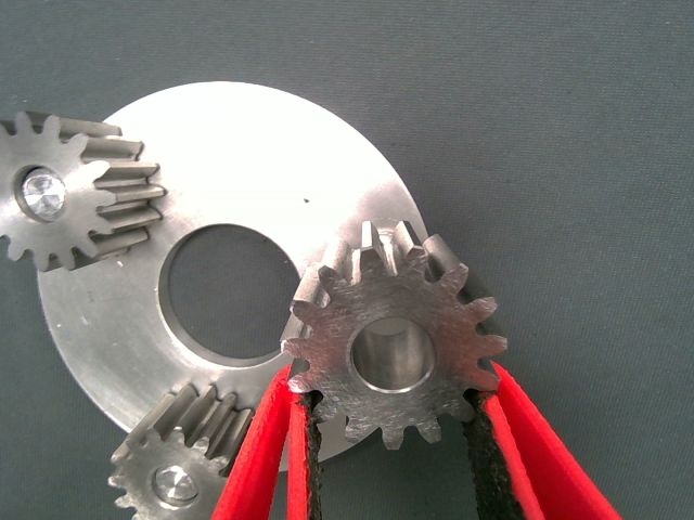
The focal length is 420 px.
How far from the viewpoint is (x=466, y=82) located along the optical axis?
0.422 feet

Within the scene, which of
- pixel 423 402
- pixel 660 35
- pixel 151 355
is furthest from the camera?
pixel 151 355

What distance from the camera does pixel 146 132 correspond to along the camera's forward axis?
5.13 inches

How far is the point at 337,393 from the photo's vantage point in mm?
77

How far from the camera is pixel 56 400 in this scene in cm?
16.1

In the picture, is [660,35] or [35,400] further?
[35,400]

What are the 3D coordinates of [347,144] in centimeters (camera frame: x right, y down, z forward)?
(-0.1, -3.8, 12.8)

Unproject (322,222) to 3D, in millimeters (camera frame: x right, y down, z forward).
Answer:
(-9, -14, 134)

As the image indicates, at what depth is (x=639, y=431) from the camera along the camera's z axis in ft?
0.494

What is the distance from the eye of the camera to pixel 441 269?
0.073 meters

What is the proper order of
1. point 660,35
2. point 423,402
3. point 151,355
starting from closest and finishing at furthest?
point 423,402, point 660,35, point 151,355

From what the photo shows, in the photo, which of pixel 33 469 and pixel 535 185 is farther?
pixel 33 469

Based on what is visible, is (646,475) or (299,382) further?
(646,475)

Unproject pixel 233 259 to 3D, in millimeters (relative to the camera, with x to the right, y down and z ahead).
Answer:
(-40, -3, 144)

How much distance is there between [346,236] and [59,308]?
0.106 meters

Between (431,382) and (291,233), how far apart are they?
0.075 metres

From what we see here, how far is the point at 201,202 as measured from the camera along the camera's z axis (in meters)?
0.135

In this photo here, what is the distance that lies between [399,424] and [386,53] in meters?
0.108

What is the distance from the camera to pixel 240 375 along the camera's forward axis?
0.148 m

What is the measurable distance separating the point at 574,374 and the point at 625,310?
0.028 m

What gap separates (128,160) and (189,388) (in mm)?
79

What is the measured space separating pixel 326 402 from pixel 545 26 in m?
0.125

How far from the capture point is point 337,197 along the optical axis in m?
0.132
